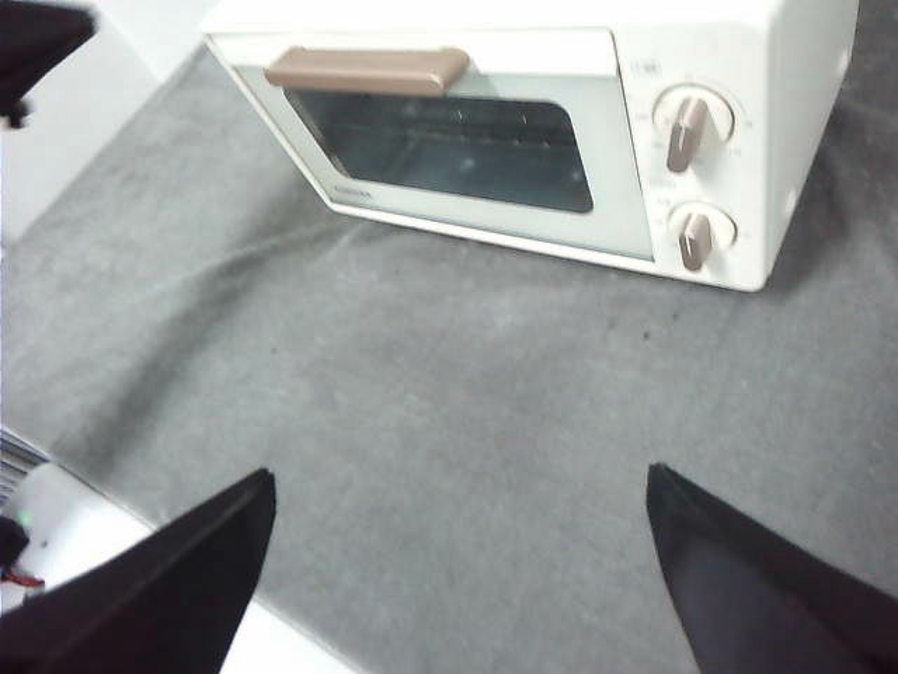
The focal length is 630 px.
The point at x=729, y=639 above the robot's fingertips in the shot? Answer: No.
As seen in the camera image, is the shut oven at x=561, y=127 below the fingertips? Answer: No.
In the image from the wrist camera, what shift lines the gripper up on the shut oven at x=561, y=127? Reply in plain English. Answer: The gripper is lined up with the shut oven at x=561, y=127 once it moves 55 mm right and 53 mm up.
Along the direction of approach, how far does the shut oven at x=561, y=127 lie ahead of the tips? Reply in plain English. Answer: Counting only the direction the gripper points, the shut oven at x=561, y=127 is ahead of the jaw tips by 256 mm.
